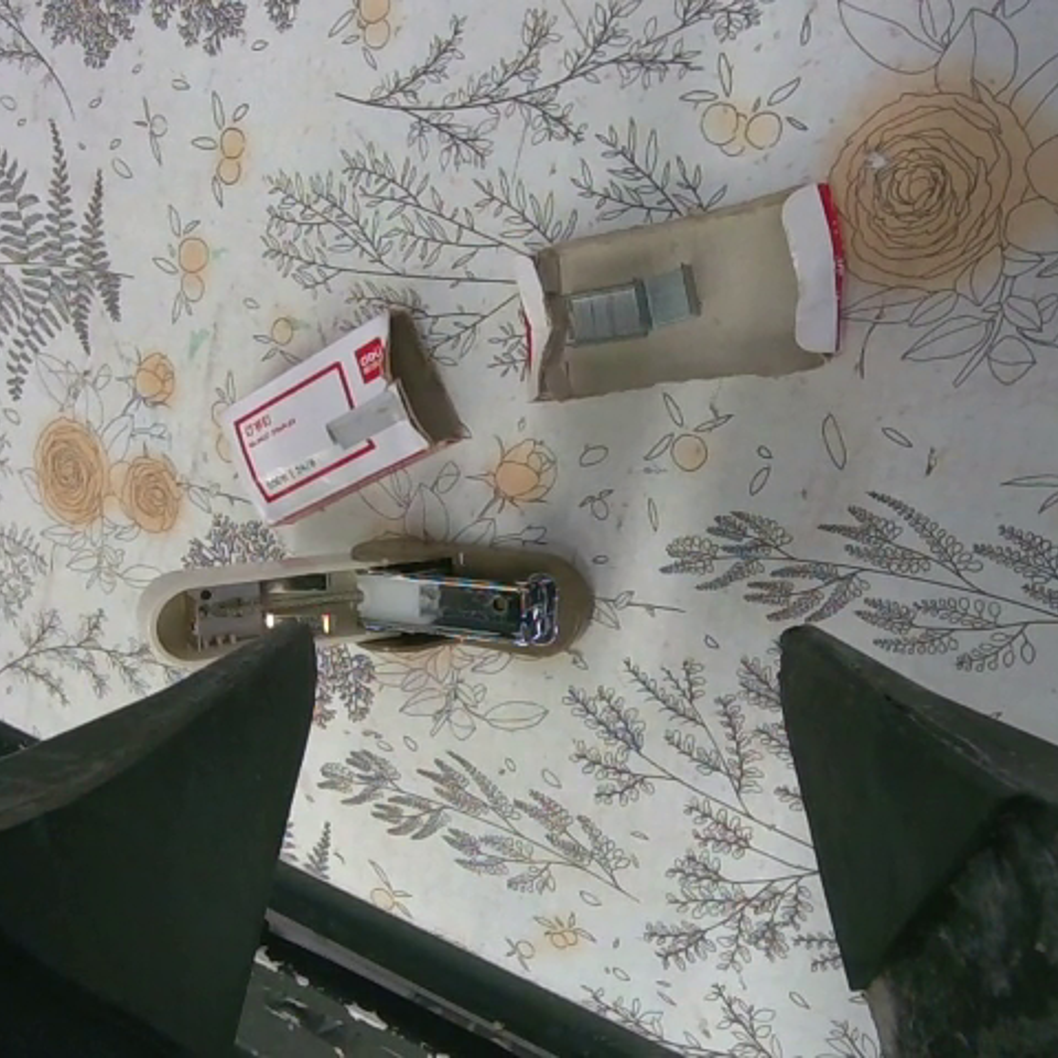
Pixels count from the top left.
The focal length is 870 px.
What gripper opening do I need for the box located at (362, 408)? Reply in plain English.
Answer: The span of the box located at (362, 408) from edge to edge is 3.8 cm.
